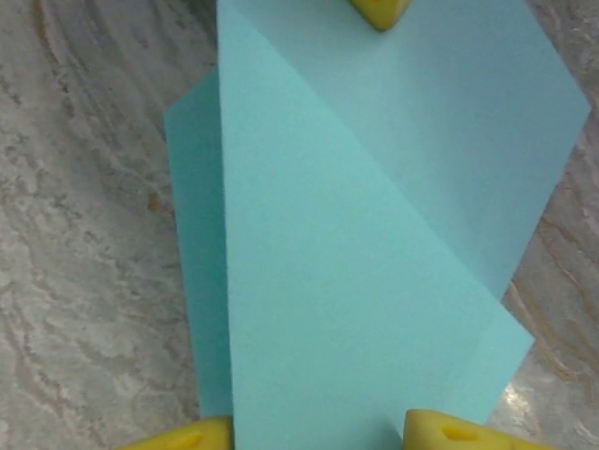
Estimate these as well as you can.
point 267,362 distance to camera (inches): 3
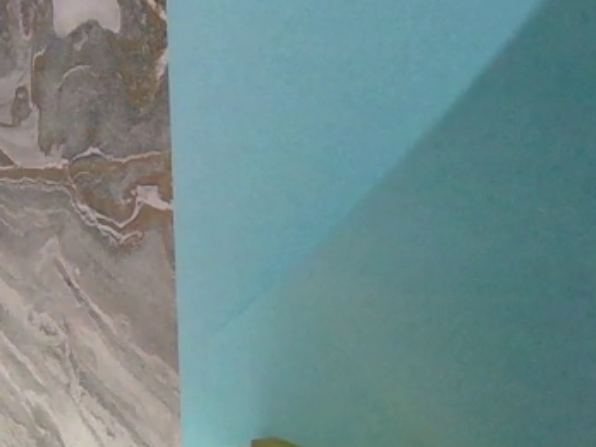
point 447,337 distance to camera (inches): 3
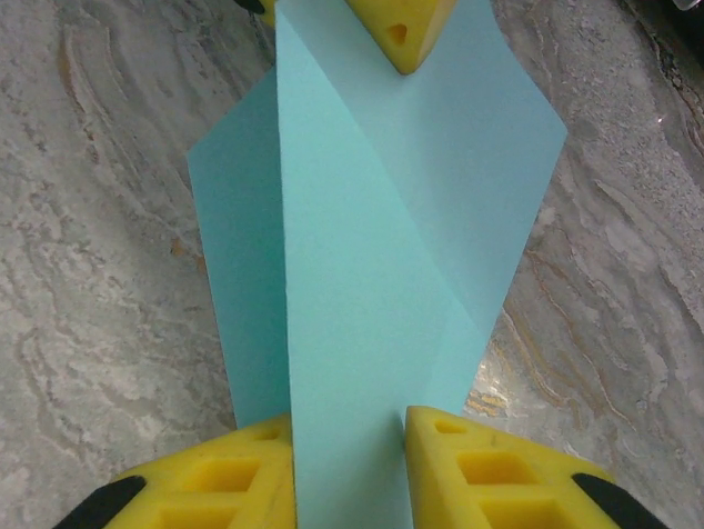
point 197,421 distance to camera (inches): 4
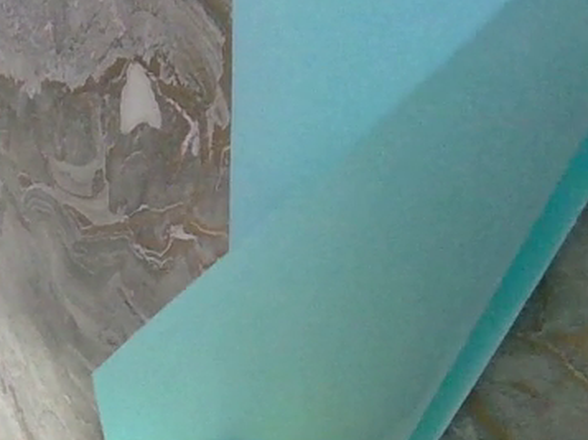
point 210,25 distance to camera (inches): 5
